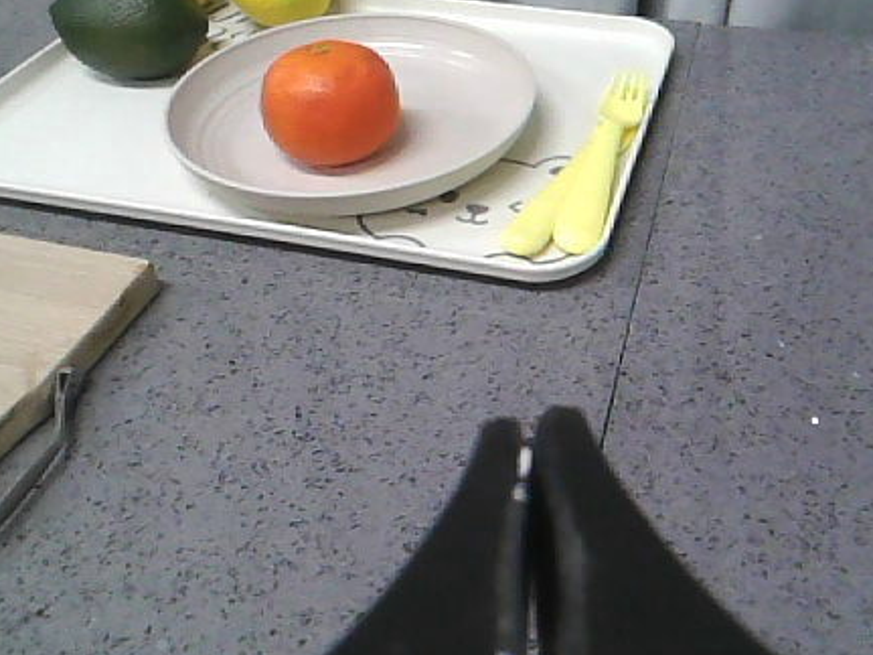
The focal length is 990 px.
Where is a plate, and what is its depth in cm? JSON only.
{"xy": [466, 88], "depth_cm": 58.8}
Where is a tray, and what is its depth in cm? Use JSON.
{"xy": [61, 136], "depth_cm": 56.1}
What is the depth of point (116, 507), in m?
0.356
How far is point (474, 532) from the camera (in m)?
0.086
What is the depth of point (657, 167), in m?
0.530
